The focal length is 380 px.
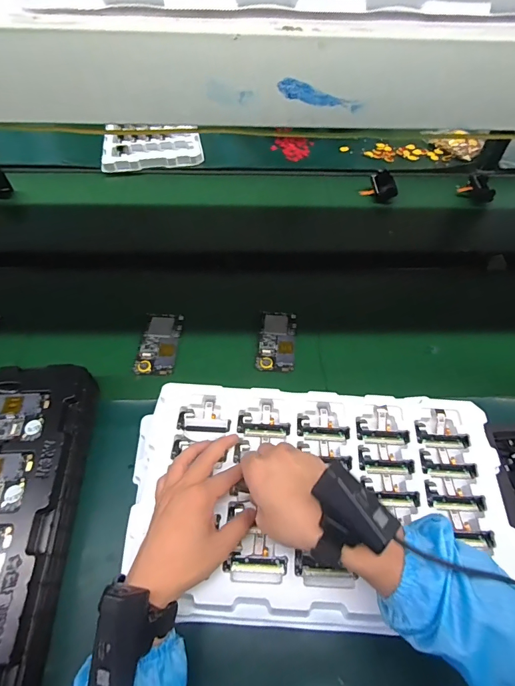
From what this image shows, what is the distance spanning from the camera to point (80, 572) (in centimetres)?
46.7

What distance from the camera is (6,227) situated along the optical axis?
0.83 meters

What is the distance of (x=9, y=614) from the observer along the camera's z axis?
0.39 m

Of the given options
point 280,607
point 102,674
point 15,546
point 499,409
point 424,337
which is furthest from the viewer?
point 424,337

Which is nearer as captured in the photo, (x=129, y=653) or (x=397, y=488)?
(x=129, y=653)

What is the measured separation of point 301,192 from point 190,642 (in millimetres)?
871

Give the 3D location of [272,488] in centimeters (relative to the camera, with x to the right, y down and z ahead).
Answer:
(1.5, 13.8, 35.6)

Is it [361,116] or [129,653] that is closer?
[361,116]

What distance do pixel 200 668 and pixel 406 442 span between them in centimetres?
34.2

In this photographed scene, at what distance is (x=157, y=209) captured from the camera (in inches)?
33.36

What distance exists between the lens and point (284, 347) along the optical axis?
25.40 inches

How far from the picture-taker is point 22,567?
1.367 feet

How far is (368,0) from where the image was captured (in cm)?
22.2

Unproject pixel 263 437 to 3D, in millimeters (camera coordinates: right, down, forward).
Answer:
(8, 123, 489)

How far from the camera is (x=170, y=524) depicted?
367mm

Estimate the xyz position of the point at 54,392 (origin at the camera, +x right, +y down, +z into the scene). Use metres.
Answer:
(-0.277, 0.068, 0.524)

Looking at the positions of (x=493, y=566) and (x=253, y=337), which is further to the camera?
(x=253, y=337)

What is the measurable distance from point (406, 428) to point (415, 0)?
1.389 ft

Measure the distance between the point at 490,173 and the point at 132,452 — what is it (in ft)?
3.39

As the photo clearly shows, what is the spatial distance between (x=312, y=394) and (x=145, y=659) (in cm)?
31.9

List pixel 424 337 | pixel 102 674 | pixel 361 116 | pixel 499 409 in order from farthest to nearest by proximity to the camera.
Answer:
pixel 424 337
pixel 499 409
pixel 102 674
pixel 361 116

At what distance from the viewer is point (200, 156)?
3.152 feet

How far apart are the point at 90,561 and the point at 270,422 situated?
28.0 centimetres
